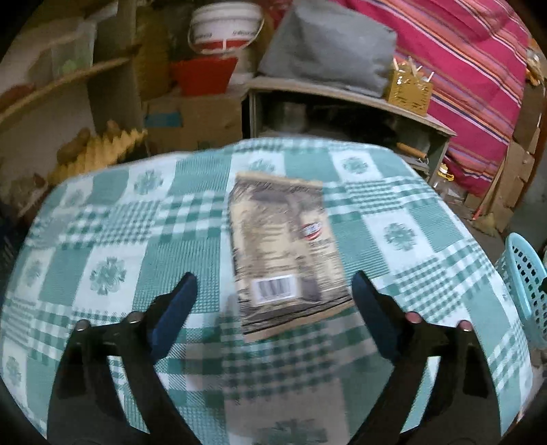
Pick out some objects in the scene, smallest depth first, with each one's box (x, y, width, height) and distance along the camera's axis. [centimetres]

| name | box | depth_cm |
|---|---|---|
| red plastic container | [171, 56, 67, 40] | 52.2 |
| cardboard box | [144, 94, 98, 59] | 55.6 |
| wooden shelf | [246, 76, 210, 60] | 56.7 |
| clear plastic bottle | [432, 163, 22, 37] | 85.1 |

